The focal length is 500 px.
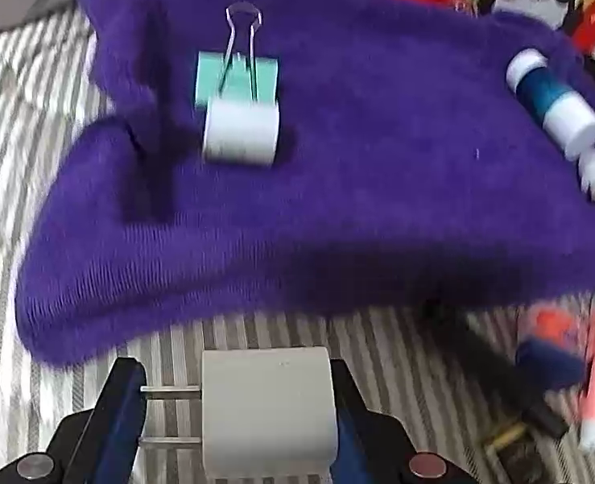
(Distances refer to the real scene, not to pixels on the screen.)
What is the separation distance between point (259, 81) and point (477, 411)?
0.605ft

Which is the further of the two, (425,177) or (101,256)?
(425,177)

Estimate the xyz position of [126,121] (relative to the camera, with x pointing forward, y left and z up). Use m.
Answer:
(0.176, 0.064, 0.046)

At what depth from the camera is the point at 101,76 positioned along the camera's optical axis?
0.626ft

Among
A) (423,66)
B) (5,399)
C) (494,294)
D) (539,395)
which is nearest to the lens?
(5,399)

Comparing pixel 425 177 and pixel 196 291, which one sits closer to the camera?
pixel 196 291

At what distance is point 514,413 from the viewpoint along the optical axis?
0.604 ft

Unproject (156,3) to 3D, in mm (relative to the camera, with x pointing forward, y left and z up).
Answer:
(255, 78, 140)

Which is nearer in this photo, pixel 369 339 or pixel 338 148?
pixel 369 339

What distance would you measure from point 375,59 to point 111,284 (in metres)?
0.234

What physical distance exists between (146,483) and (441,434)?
10.8cm

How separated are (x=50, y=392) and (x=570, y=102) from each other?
1.090 feet

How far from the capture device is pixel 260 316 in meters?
0.185

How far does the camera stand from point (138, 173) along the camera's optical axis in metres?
0.177

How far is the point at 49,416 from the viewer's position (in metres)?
0.143

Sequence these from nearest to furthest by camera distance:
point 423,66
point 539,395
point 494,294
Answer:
1. point 539,395
2. point 494,294
3. point 423,66

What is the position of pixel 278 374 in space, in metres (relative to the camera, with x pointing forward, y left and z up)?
(0.101, 0.004, -0.028)

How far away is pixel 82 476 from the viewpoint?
7.0 cm

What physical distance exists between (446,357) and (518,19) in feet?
0.943

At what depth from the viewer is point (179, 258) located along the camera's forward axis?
5.98 inches

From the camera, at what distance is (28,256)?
14.9 cm

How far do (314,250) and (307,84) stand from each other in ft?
0.466

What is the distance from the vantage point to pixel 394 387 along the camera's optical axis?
0.590 ft
